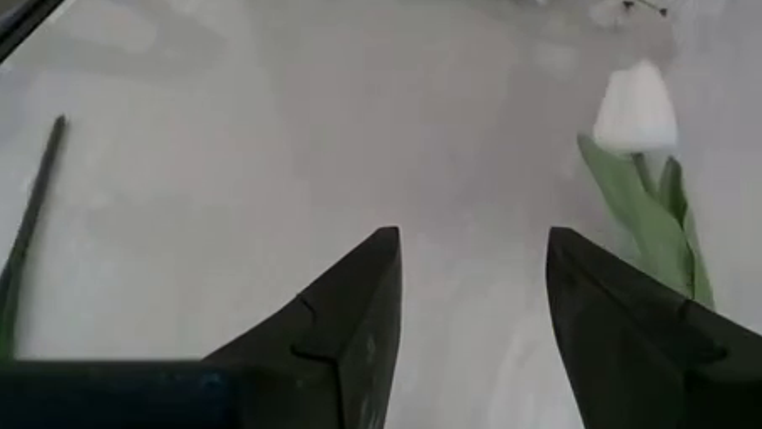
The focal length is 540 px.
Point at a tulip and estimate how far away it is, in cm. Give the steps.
Location: (638, 110)
Endpoints: (599, 106), (673, 106)
Span in pixels = 673 - 599 = 74 px
Actual span ≈ 3.0 cm
Distance = focal length × actual span / span in pixels = 540 × 3.0 / 74 = 21.9 cm
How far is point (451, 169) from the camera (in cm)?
24.5
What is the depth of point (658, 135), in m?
0.223
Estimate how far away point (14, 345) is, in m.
0.198
